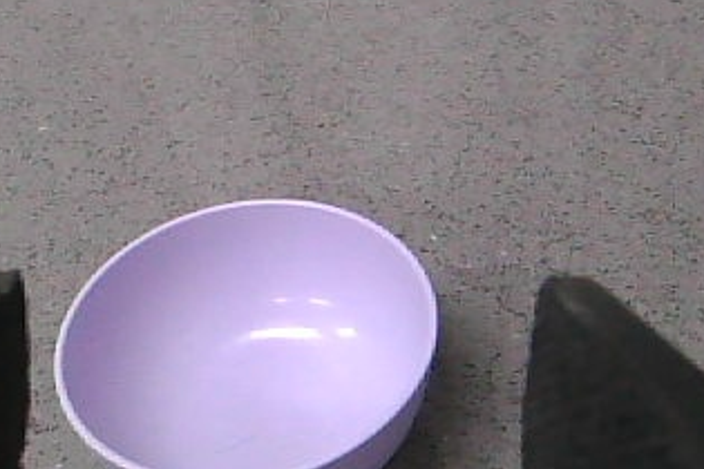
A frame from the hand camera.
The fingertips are 0.240 metres off the tabletop.
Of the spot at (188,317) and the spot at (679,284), the spot at (188,317) is higher.
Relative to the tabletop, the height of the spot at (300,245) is 0.047 metres.
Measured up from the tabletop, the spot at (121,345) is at 0.040 metres.
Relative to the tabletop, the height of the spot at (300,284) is 0.032 metres.
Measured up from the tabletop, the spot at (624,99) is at 0.000 metres.
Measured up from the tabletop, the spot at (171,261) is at 0.051 metres.
